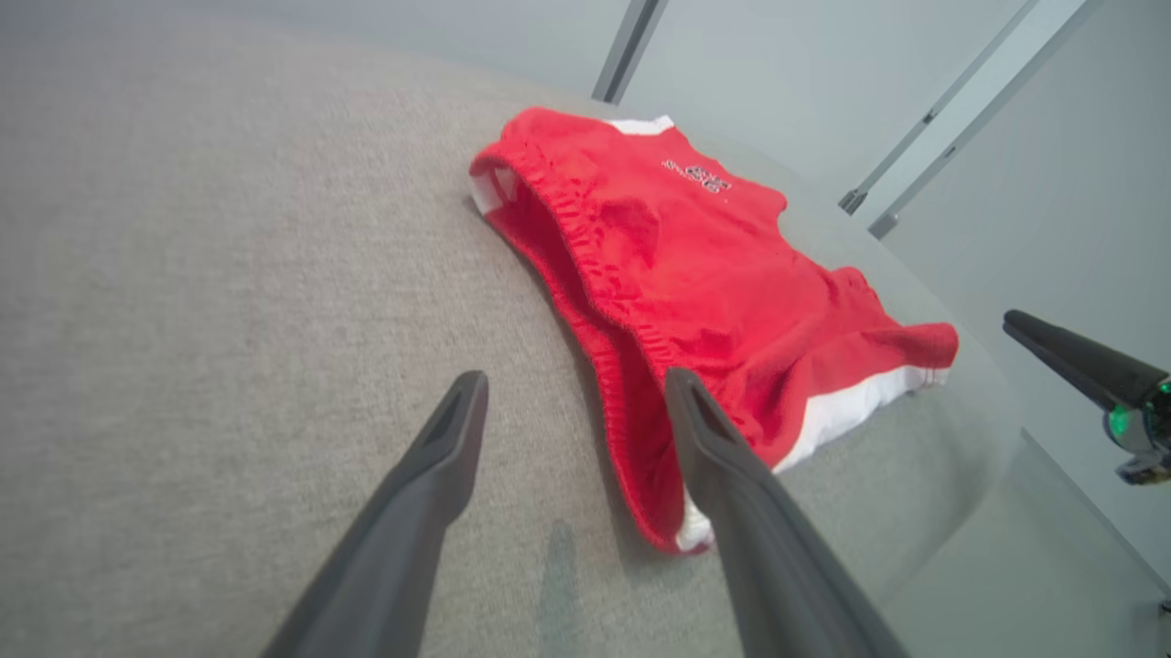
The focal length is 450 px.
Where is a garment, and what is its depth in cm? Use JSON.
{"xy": [684, 289], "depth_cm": 21.9}
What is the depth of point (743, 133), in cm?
97.9
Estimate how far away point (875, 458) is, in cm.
26.2
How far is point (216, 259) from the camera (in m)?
0.146
